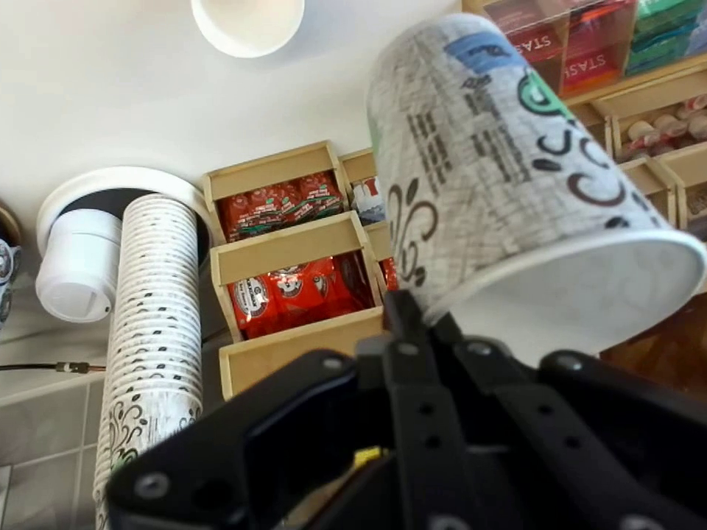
Nearer to camera: the spot at pixel <365, 124>, or the spot at pixel <181, 470>?
=> spot at pixel <181, 470>
Nearer to camera: the spot at pixel <102, 374>, or the spot at pixel <395, 383>?
=> spot at pixel <395, 383>
Nearer to camera: the spot at pixel <230, 303>, or the spot at pixel <466, 201>?
=> spot at pixel <466, 201>
Need depth of the spot at pixel <27, 32> from the camera. Answer in cm. Leave out the unit.
=> 49.4
Any idea how far the spot at pixel <102, 374> is from the spot at pixel <365, 124>, in cm? Leave out the unit.
=> 50.1
